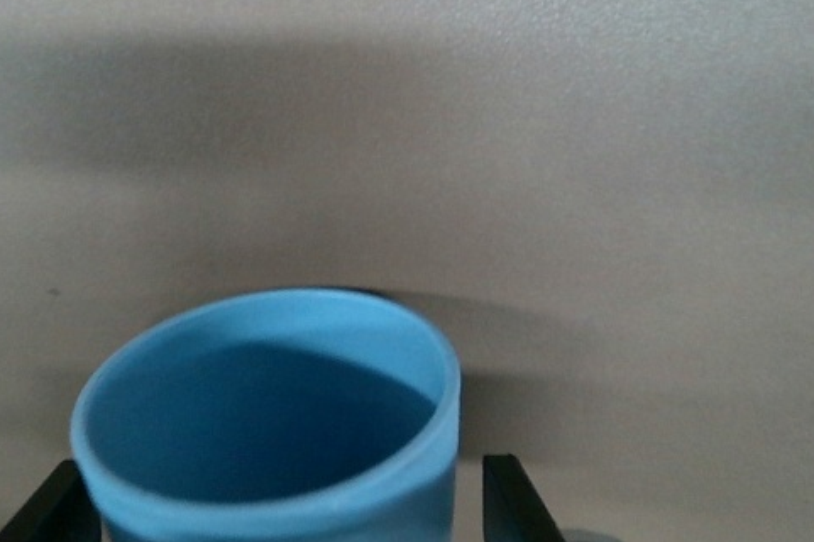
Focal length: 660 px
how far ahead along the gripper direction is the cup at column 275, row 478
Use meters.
approx. 0.013 meters
